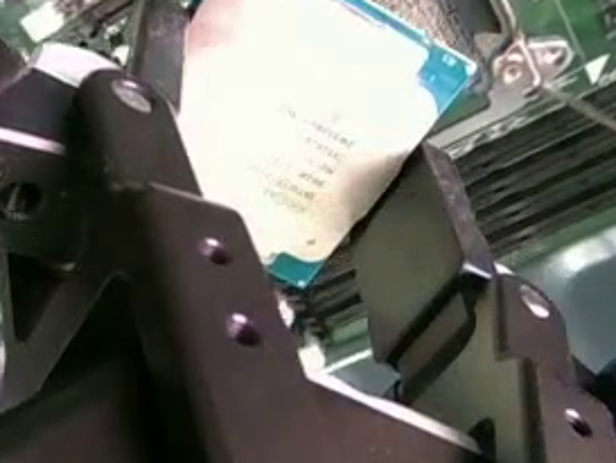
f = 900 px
The picture puts the cpu located at <319, 114> at a depth of 5.7 inches.
The picture puts the surface at <134, 190> at a depth of 3.5 inches.
The picture puts the surface at <271, 93> at a depth of 5.6 inches.
The picture puts the surface at <109, 82> at a depth of 4.3 inches.
The picture puts the surface at <377, 326> at a depth of 5.6 inches.
The picture puts the surface at <493, 186> at a depth of 10.7 inches.
The distance from the camera to the surface at <511, 278> is 5.1 inches.
The surface at <409, 68> has a depth from the camera of 5.6 inches.
